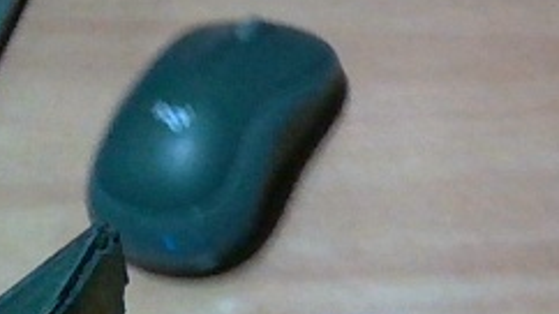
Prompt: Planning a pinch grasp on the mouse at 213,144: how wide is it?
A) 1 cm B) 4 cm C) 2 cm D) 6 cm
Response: D)

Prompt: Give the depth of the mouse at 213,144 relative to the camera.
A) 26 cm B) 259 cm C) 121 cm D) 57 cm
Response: A)

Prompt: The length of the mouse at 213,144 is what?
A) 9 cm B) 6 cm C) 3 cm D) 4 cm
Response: A)

